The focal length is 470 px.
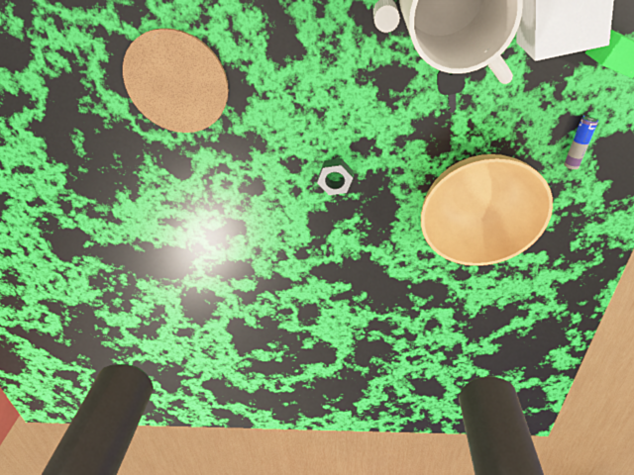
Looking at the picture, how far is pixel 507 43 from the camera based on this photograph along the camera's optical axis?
31.4 centimetres

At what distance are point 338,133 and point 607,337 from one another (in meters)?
1.80

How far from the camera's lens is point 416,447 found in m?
2.34

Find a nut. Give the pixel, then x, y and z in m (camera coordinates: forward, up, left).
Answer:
(331,184), at (0.493, 0.056, -0.015)

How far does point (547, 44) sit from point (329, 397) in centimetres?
57.1

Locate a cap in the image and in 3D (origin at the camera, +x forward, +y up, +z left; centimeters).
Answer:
[385, 15], at (37.0, 17.7, -5.5)

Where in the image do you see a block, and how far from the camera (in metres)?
[621,54], 0.369 metres

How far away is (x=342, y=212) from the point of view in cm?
52.3

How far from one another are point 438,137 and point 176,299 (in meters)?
0.39

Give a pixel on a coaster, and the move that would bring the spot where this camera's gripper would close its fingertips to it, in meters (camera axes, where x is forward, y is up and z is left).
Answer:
(175, 80), offset (0.327, 0.184, 0.129)

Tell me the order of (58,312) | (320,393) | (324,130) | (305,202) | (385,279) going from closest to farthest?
1. (324,130)
2. (305,202)
3. (385,279)
4. (58,312)
5. (320,393)

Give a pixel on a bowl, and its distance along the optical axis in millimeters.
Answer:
(485, 210), 503 millimeters

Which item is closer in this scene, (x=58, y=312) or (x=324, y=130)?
(x=324, y=130)

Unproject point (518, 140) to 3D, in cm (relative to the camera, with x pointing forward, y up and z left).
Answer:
(45.7, 9.7, -20.0)

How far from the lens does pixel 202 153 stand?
1.616ft

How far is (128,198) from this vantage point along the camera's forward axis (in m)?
0.53

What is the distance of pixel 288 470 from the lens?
2557 mm

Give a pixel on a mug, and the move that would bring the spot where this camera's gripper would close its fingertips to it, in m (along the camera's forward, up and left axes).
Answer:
(463,33), offset (0.271, 0.208, -0.125)

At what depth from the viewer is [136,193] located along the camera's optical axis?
52.8 centimetres

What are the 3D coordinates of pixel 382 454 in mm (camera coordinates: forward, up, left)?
(2401, -1119, -340)

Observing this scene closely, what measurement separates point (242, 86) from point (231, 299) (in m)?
0.28

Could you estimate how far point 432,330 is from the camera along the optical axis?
24.63 inches
